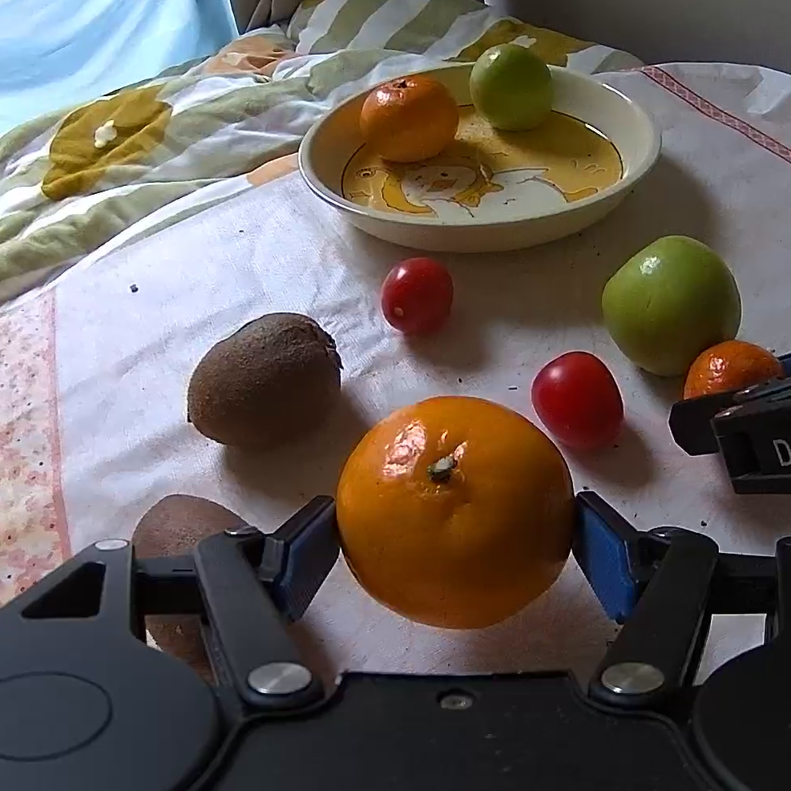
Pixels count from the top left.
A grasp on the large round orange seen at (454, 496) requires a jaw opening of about 5.5 cm.
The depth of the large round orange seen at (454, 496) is 12.6 cm.
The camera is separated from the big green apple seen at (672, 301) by 20.5 cm.
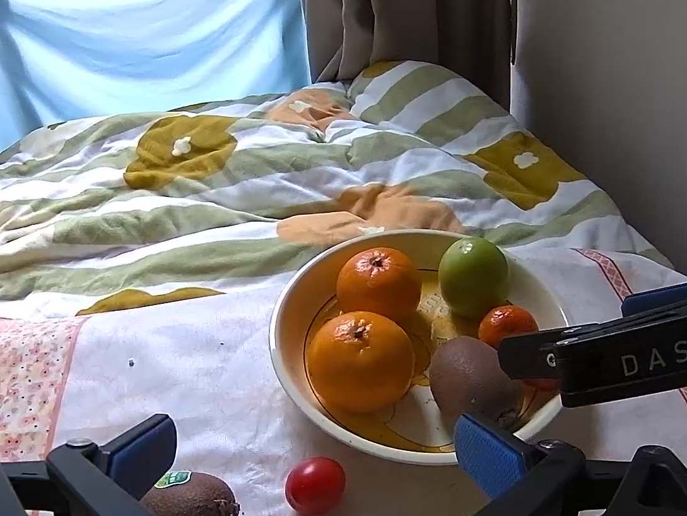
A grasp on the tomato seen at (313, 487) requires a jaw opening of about 3.1 cm.
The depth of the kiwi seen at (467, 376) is 25.1 cm.
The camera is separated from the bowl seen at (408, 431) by 27.2 cm.
